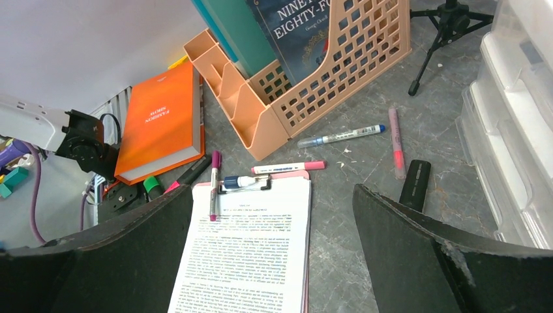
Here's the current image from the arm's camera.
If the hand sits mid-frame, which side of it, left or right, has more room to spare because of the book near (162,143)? right
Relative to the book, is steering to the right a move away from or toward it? away from
